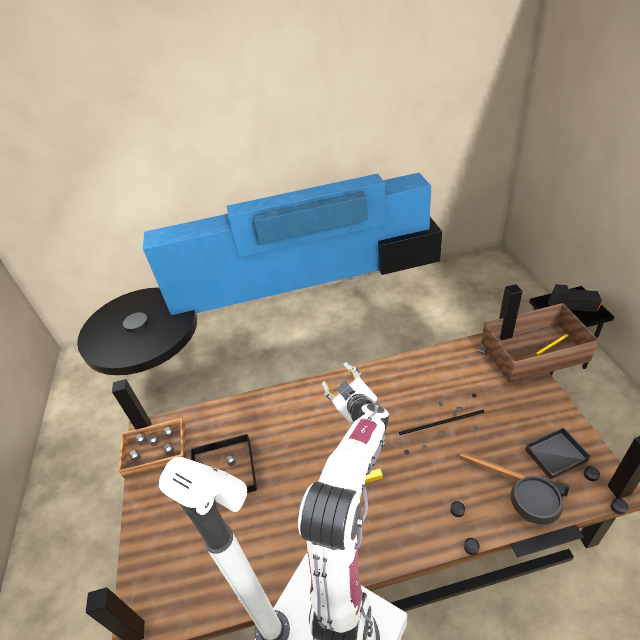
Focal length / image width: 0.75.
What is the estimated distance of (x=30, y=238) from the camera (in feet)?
9.56

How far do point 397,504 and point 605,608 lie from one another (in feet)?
3.58

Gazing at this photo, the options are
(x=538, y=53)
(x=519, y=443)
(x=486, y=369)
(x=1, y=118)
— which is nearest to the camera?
(x=519, y=443)

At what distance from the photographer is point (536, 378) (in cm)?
193.1

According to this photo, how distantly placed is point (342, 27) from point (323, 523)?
258.3 centimetres

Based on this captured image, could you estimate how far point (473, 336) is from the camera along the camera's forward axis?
213.6 cm

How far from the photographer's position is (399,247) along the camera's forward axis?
9.347ft

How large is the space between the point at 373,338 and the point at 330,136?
1.29m

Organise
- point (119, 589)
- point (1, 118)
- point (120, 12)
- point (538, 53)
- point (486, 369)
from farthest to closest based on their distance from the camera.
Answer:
point (538, 53) > point (1, 118) > point (120, 12) > point (486, 369) > point (119, 589)

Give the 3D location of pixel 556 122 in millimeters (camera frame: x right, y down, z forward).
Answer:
(1384, -1156, 2832)

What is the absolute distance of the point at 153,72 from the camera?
2500 mm

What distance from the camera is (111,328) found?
9.254 ft

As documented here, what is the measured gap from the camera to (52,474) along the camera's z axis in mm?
2697

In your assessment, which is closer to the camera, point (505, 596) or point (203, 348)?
point (505, 596)

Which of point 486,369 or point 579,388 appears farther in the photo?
point 579,388

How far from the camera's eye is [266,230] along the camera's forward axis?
252.8 cm

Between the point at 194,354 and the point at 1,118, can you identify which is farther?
the point at 194,354

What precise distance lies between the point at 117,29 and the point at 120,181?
786 millimetres

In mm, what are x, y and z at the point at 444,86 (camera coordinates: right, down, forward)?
(744, -1396, 2893)

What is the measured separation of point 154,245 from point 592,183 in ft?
7.87

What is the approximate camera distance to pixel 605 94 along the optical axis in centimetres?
242.5

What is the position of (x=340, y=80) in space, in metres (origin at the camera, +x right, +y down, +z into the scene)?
(0.116, -1.354, 2.735)

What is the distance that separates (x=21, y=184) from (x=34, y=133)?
1.037 feet
